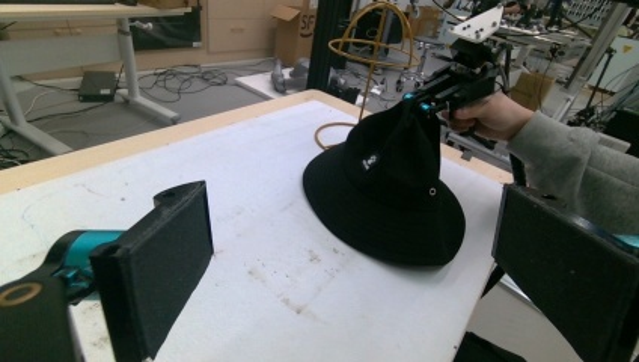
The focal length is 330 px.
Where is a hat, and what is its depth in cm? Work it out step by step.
Position in the image: (385, 204)
Opposite edges: (355, 127), (428, 264)
Span in pixels = √((428 − 355)² + (264 − 127)²) = 155 px
True span ≈ 22.3 cm
Distance = focal length × true span ÷ span in pixels = 330 × 22.3 ÷ 155 = 47.5 cm
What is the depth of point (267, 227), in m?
0.43
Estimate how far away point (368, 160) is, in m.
0.48
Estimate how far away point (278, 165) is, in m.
0.55
